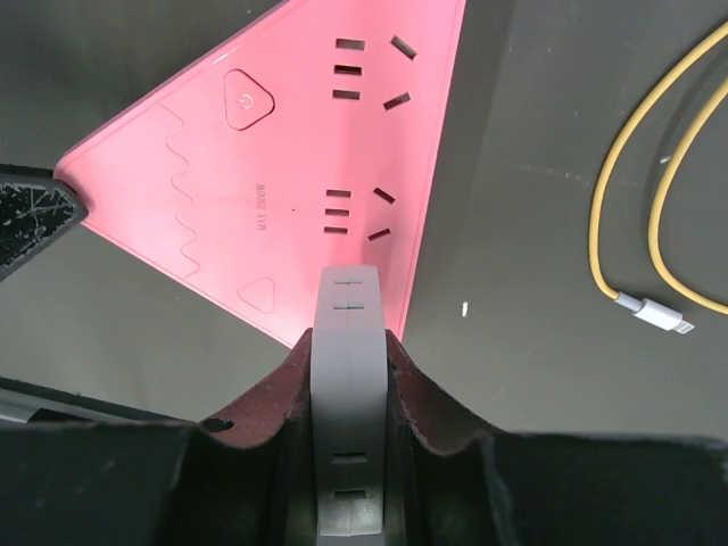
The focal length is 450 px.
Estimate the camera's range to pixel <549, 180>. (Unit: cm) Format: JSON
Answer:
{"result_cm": 15.9}
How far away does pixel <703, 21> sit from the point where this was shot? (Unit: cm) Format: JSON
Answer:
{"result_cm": 12.8}
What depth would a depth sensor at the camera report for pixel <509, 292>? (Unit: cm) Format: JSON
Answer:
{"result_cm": 18.5}
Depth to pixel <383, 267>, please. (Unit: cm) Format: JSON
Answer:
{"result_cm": 15.2}
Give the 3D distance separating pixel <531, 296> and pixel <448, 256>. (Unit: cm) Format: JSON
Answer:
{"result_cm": 3.9}
